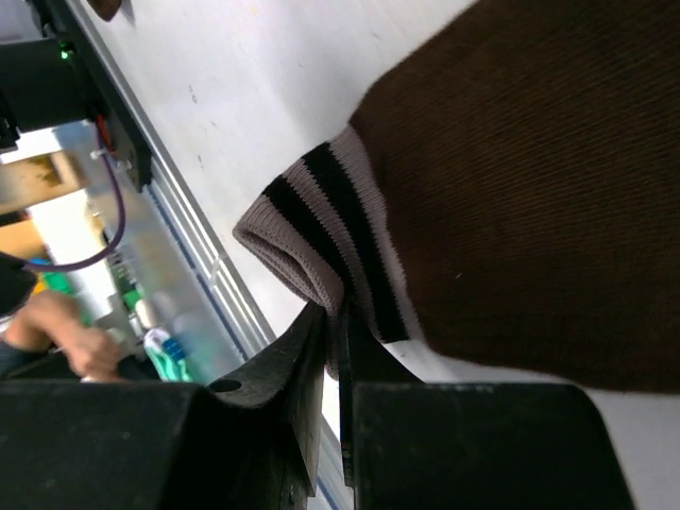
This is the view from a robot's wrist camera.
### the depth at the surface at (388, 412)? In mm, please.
32 mm.

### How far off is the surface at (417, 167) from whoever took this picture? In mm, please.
102 mm.

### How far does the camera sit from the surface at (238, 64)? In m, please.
0.164 m.

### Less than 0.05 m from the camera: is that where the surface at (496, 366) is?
No.

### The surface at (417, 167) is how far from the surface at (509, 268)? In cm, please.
3.2 cm.

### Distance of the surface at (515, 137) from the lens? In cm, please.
8.0 cm.

